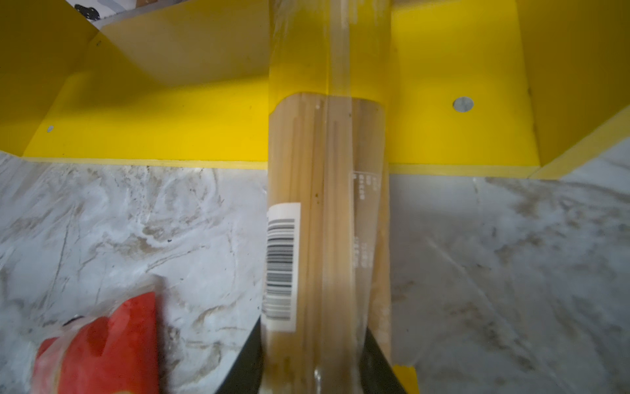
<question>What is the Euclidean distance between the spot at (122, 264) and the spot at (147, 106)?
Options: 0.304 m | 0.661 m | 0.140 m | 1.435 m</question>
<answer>0.140 m</answer>
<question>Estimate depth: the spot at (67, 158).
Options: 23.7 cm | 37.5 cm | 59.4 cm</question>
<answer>23.7 cm</answer>
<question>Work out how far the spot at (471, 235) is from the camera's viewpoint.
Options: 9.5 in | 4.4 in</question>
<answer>4.4 in</answer>
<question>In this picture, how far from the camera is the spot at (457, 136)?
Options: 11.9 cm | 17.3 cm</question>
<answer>11.9 cm</answer>
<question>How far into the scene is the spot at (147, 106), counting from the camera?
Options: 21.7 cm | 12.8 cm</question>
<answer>21.7 cm</answer>
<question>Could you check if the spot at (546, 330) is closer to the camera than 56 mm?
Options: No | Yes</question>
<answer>No</answer>
